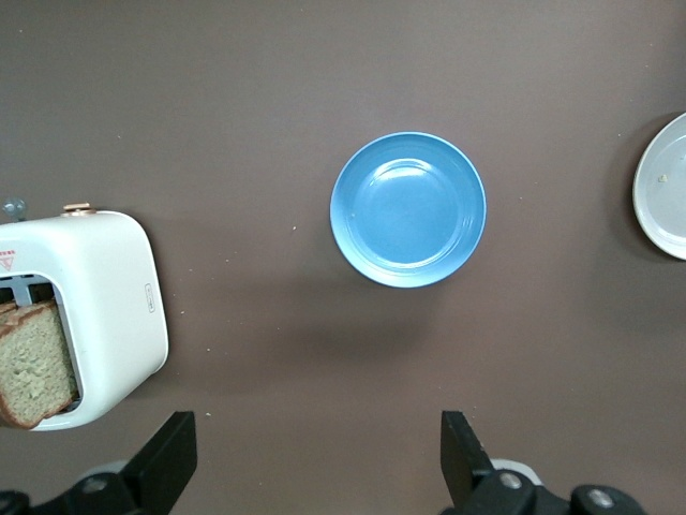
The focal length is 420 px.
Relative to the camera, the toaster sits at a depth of 16.9 inches.
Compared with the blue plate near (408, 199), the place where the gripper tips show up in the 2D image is lower.
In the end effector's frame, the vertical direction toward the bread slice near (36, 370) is down.
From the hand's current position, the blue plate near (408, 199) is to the right.
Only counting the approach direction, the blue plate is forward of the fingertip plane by 15.4 inches.
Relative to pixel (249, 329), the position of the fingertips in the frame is lower.
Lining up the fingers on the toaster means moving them 10.3 inches left and 1.8 inches up.
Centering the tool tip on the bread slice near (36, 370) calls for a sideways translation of 11.4 inches left.
